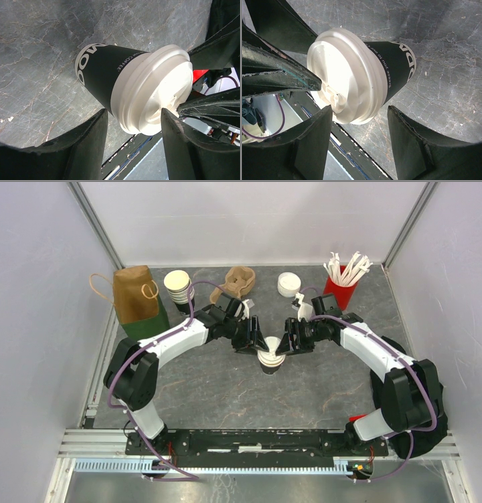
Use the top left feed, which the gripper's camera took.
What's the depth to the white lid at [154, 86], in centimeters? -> 12.4 centimeters
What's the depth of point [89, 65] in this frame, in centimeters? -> 18.2 centimeters
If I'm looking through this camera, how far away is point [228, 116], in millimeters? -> 150 millimeters
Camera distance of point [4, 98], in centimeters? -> 18.2 centimeters
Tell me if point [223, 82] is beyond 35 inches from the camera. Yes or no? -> no
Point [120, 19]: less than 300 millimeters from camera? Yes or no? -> yes
